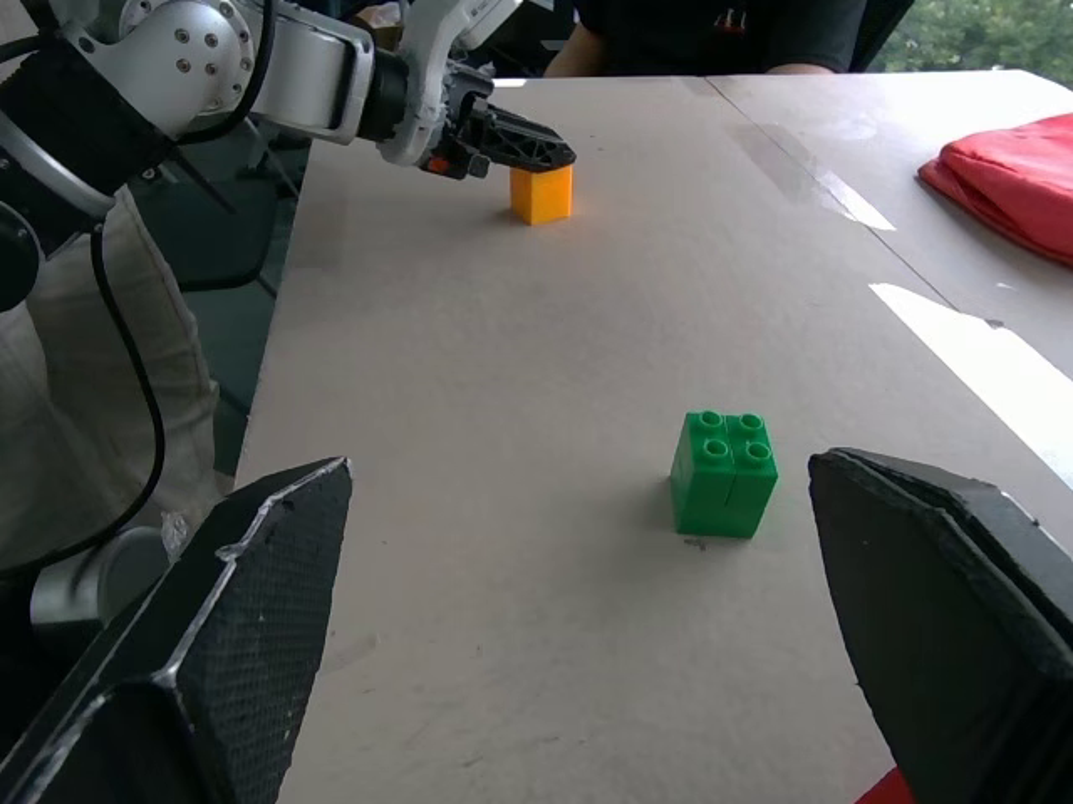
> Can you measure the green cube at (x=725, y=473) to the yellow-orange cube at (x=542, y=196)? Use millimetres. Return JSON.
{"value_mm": 256}
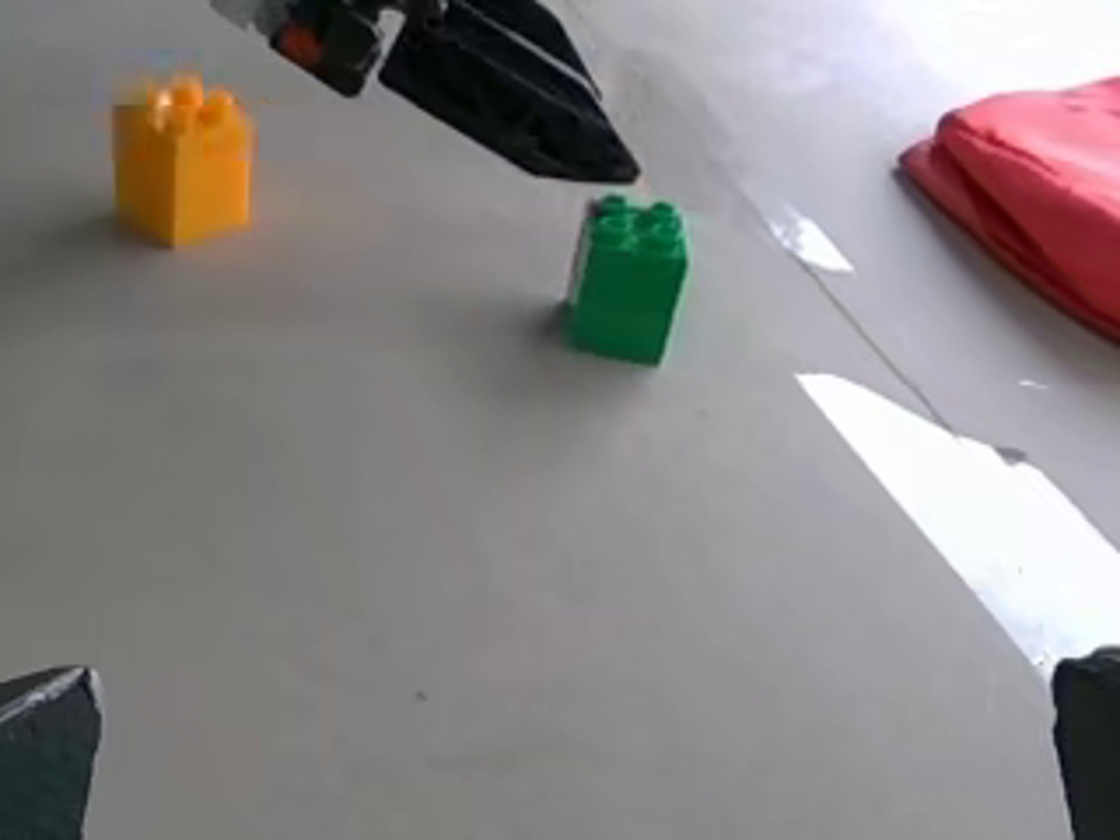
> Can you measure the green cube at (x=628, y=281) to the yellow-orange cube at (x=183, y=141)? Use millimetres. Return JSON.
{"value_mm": 141}
